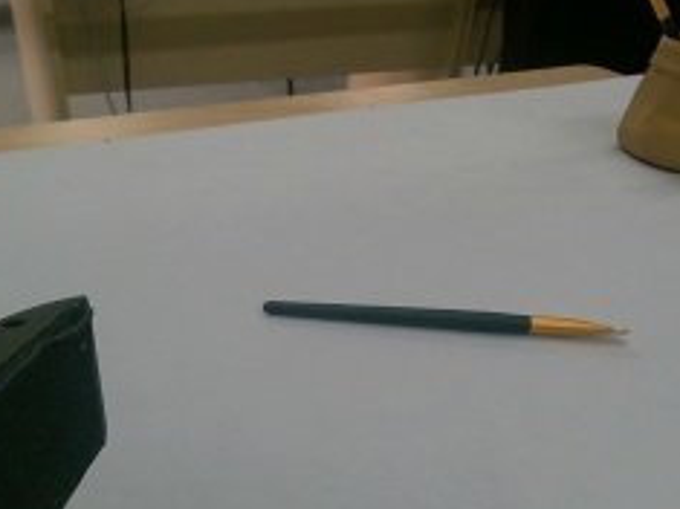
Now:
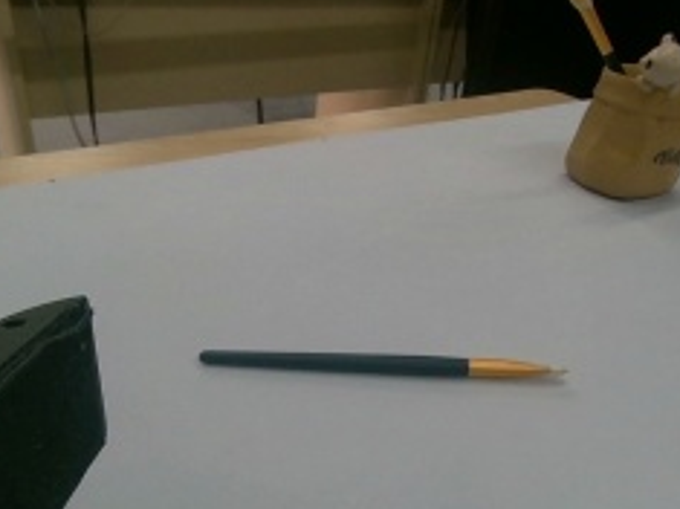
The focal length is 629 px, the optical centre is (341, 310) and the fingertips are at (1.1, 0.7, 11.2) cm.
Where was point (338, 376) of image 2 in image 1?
[398, 329]
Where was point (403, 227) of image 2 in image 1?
[454, 191]
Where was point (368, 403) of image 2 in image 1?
[430, 356]
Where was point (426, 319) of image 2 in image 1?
[484, 278]
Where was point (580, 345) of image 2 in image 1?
[634, 309]
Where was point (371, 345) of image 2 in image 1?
[430, 301]
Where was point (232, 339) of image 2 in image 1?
[289, 292]
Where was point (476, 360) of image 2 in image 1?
[537, 317]
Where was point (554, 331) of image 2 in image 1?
[612, 294]
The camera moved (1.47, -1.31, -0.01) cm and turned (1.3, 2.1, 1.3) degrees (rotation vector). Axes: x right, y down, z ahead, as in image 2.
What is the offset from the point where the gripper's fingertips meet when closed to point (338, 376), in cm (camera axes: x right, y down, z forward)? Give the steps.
Same point in image 1: (398, 329)
Lens distortion: small
With the camera's turn undone = (398, 329) rotated by (-1.3, -2.1, -1.3) degrees = (375, 342)
Shift in x = 375 - 338 = 37 px
Pixels from centre = 375 - 341 = 34 px
Depth = (focal length · move right - pixels from centre · move ahead) / shift = (629 · 1.47 - 34 · (-0.01)) / 37 = (924.63 - (-0.34)) / 37 = 924.97 / 37 = 25.0 cm
Right of the camera = (x - centre x) · depth / focal length = (338 - 341) · 25.0 / 629 = -0.1 cm
Down from the camera = (y - centre y) · depth / focal length = (376 - 310) · 25.0 / 629 = 2.6 cm
Offset = (right, down, depth) - fingertips = (-0.1, 2.6, 25.0) - (1.1, 0.7, 11.2) = (-1.2, 1.9, 13.8) cm
Would closing now pinch that exact spot? no
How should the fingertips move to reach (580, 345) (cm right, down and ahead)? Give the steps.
Same point in image 1: (634, 309)
Lens distortion: small
With the camera's turn undone = (634, 309) rotated by (-1.3, -2.1, -1.3) degrees = (606, 317)
Shift in y = 317 - 345 = -28 px
Pixels from centre = 317 - 310 = 7 px
Depth = (focal length · move down - pixels from centre · move ahead) / shift = (629 · (-1.31) - 7 · (-0.01)) / (-28) = (-823.99 - (-0.07)) / (-28) = -823.92 / (-28) = 29.4 cm
Right of the camera = (x - centre x) · depth / focal length = (580 - 341) · 29.4 / 629 = 11.2 cm
Down from the camera = (y - centre y) · depth / focal length = (345 - 310) · 29.4 / 629 = 1.6 cm
Offset = (right, down, depth) - fingertips = (11.2, 1.6, 29.4) - (1.1, 0.7, 11.2) = (10.1, 0.9, 18.2) cm
Would closing now pinch that exact spot? no
